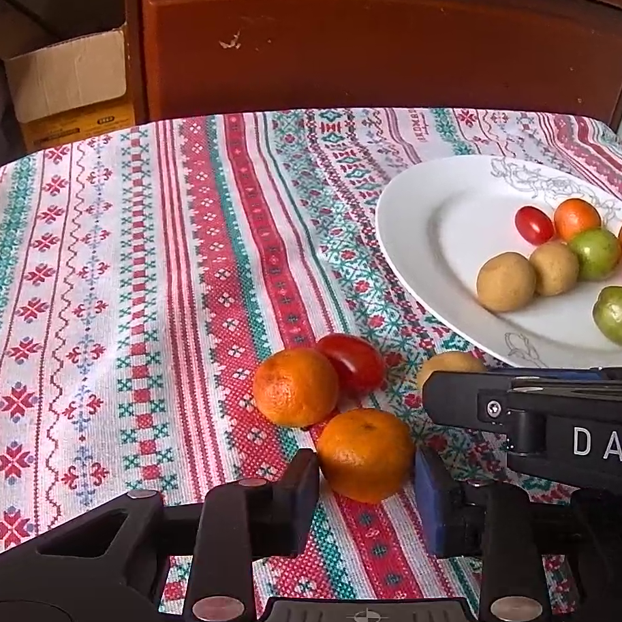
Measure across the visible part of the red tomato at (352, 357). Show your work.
Actual size ≈ 2.7 cm
Endpoints: (337, 334), (373, 389)
Size in the image = √((373 - 337)² + (389 - 334)²) = 66 px
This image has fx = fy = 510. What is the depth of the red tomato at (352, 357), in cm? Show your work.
Depth = focal length × actual size / size in the image = 510 × 2.7 / 66 = 20.9 cm
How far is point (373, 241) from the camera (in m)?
0.27
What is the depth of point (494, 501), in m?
0.09
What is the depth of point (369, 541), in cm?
16.0
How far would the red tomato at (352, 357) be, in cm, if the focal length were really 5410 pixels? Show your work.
Depth = focal length × actual size / size in the image = 5410 × 2.7 / 66 = 221.3 cm
